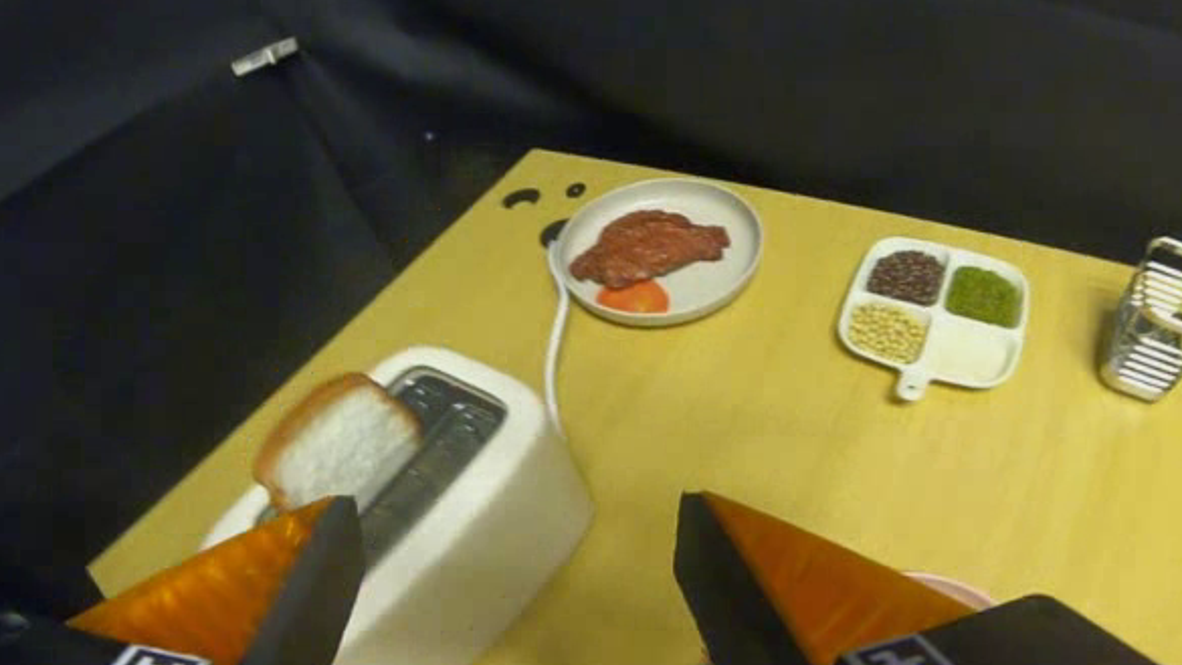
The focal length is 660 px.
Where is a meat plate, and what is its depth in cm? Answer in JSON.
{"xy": [708, 203], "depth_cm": 68.2}
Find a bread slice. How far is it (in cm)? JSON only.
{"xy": [348, 435], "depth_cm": 30.7}
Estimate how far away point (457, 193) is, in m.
1.053
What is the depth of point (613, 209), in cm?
70.9
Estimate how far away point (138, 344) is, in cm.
79.6
